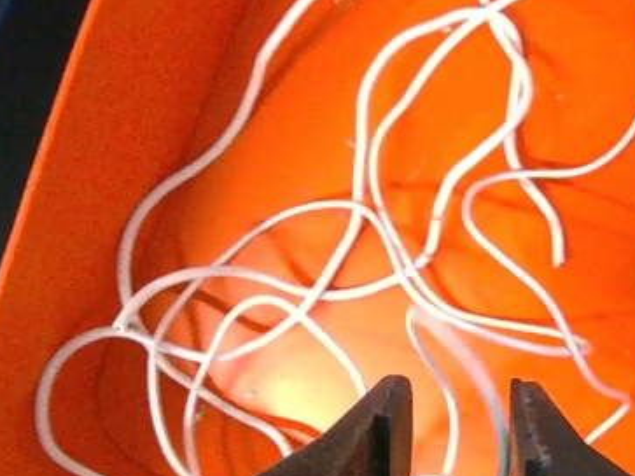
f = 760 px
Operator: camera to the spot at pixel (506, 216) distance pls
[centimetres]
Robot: The depth is 19.4 centimetres.
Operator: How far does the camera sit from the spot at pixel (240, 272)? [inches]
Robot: About 8.4 inches from the camera.
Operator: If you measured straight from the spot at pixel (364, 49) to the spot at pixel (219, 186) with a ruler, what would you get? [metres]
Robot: Roughly 0.055 metres.
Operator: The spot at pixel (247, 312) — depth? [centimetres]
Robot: Around 22.1 centimetres.
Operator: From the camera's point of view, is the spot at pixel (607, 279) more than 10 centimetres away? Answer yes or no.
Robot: Yes.
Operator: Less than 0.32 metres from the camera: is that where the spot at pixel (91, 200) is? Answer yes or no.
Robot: Yes.
